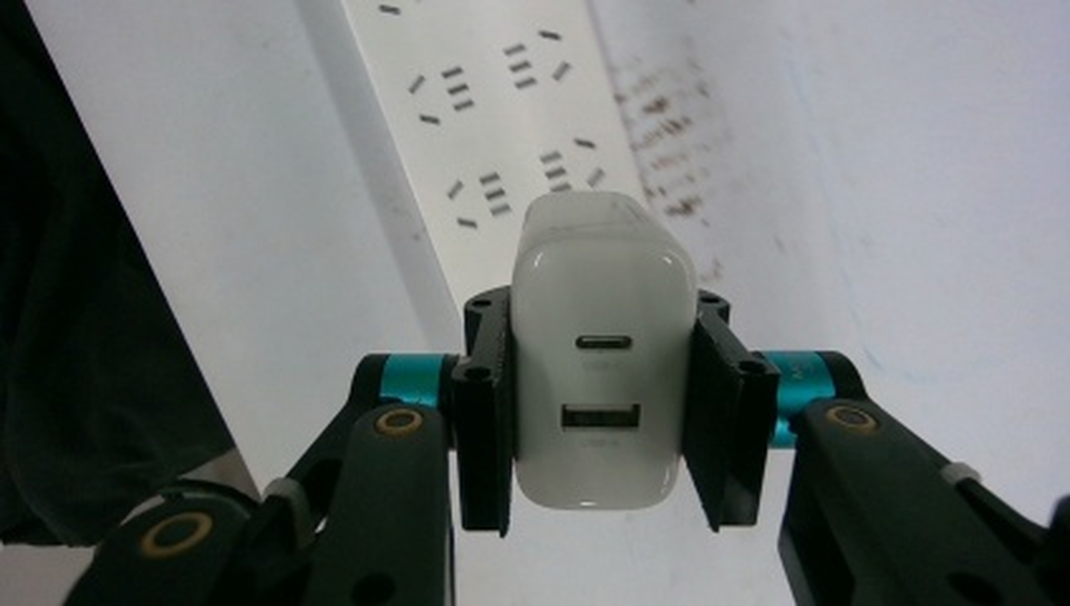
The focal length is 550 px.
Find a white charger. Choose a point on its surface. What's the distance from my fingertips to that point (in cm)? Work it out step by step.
Where the fingertips would meet: pixel (577, 344), depth ≈ 11.2 cm
White charger: pixel (601, 367), depth ≈ 9.1 cm
Ahead = object depth − fingertip depth = 9.1 − 11.2 = -2.1 cm
Right of the fingertips ≈ 0.2 cm
Down from the fingertips ≈ 0.2 cm
Total distance = √(ahead² + right² + down²) = √((-2.1)² + 0.2² + 0.2²) = 2.1 cm
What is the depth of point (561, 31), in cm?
20.4
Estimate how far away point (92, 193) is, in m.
0.37
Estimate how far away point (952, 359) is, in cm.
25.7
